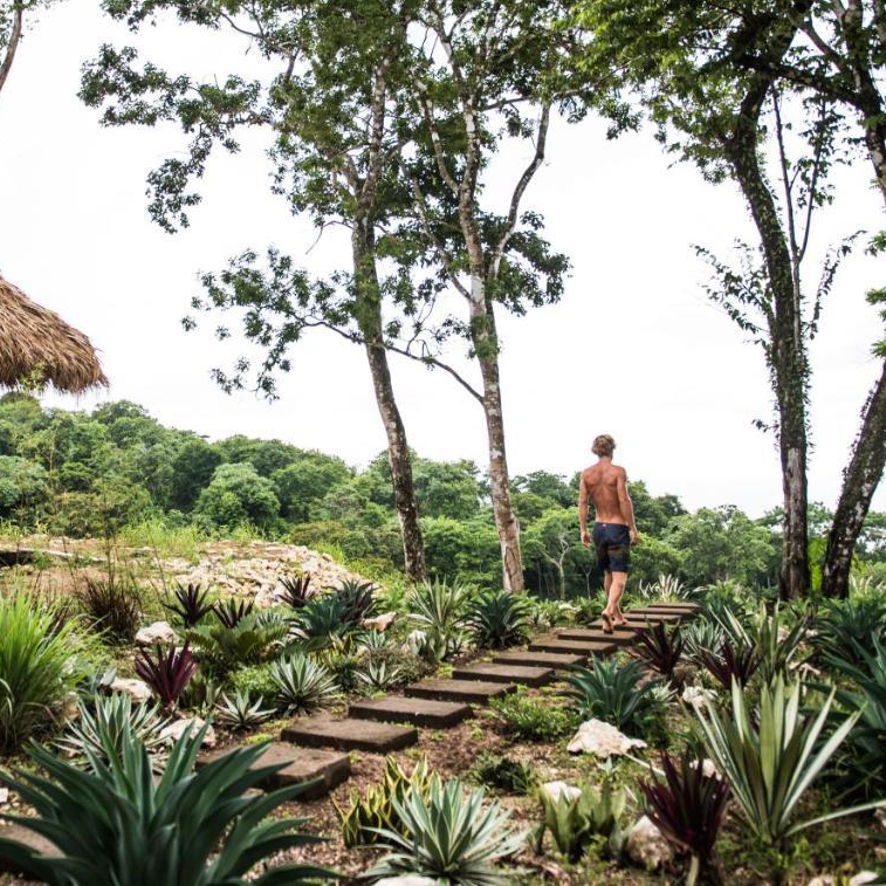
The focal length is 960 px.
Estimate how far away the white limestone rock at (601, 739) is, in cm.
484.8
